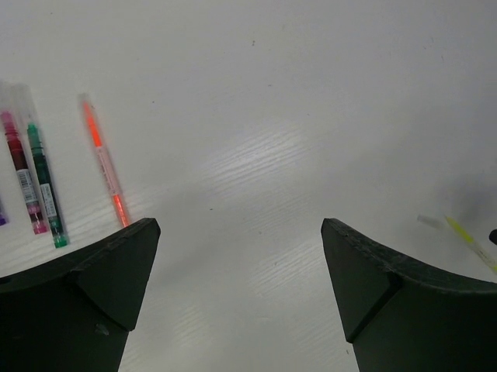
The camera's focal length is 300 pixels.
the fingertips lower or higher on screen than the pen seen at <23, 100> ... lower
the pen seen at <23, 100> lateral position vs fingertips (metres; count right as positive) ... -0.20
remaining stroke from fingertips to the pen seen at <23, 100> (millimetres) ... 155
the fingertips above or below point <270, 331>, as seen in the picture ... above
